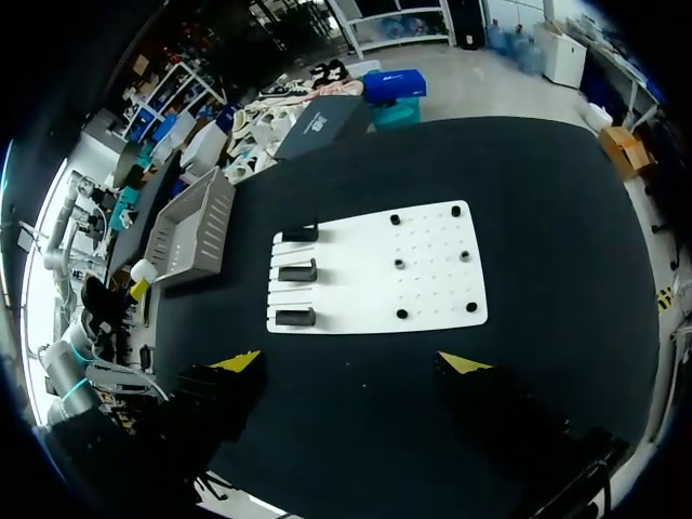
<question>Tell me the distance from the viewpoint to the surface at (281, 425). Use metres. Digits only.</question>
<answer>0.279</answer>
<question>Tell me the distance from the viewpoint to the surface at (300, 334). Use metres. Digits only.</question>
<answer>0.307</answer>
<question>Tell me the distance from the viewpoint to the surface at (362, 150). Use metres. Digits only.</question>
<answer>0.360</answer>
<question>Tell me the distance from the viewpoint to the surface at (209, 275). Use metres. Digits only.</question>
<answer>0.419</answer>
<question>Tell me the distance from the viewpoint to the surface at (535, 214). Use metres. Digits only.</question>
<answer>0.228</answer>
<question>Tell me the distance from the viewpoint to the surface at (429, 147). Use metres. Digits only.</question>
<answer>0.314</answer>
